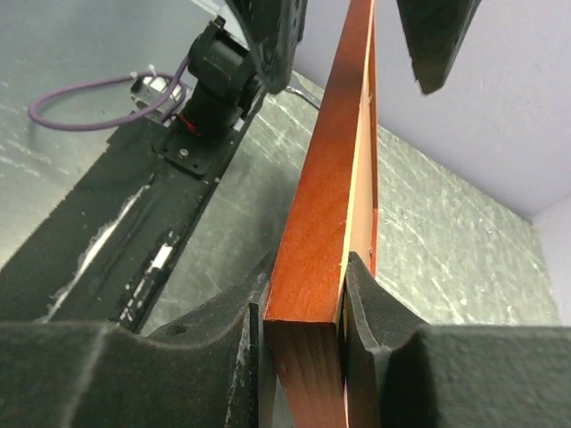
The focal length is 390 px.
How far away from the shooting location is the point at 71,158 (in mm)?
444

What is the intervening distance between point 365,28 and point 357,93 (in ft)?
0.265

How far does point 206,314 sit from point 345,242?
4.7 centimetres

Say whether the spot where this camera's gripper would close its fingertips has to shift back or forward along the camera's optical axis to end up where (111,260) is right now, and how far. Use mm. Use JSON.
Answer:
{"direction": "forward", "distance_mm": 257}

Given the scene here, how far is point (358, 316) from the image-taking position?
8.4 centimetres

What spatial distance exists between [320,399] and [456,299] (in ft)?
1.852

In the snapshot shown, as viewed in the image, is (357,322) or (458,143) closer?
(357,322)

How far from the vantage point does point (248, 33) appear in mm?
142

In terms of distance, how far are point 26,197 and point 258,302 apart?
0.393 meters

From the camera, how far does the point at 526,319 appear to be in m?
0.664

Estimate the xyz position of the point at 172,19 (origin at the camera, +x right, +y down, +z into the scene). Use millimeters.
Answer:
(-182, -318, 650)

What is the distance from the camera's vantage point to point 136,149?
484 millimetres

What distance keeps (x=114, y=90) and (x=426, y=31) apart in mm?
444

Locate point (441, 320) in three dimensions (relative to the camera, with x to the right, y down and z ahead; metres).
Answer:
(0.237, 0.162, 0.566)

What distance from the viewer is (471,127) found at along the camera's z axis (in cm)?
77.3

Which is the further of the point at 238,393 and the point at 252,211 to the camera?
the point at 252,211

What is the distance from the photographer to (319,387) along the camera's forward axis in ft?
0.375

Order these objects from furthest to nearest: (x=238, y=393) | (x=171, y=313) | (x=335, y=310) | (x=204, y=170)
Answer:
(x=204, y=170) → (x=171, y=313) → (x=335, y=310) → (x=238, y=393)

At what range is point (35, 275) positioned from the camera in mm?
366

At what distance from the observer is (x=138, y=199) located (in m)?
0.452

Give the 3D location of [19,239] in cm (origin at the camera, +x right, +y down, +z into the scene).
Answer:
(-24.1, 2.3, 37.9)

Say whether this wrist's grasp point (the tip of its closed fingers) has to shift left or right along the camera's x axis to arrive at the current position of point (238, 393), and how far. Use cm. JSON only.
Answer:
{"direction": "left", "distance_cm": 2.0}

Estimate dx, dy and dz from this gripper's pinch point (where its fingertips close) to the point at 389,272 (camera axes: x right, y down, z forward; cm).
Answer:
(14.7, 7.0, 42.3)

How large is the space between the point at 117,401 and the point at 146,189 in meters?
0.448

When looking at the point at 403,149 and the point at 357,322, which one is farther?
the point at 403,149

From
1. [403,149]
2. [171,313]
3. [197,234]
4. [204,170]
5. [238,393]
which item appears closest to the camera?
[238,393]

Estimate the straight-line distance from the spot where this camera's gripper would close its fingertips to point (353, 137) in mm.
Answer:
51
